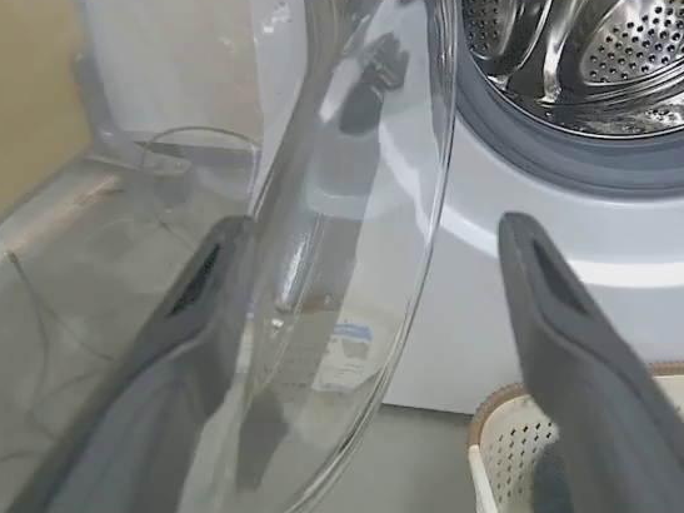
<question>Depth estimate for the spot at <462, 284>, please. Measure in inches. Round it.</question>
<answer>Its depth is about 22 inches.</answer>
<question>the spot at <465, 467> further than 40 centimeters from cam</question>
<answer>yes</answer>
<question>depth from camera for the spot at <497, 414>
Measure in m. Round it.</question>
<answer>0.55 meters.</answer>
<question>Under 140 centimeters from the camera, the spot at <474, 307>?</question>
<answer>yes</answer>
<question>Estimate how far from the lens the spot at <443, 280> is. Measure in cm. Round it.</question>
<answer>56 centimeters, roughly.</answer>
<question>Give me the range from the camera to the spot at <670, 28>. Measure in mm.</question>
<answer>The camera is 739 millimeters from the spot at <670, 28>.</answer>
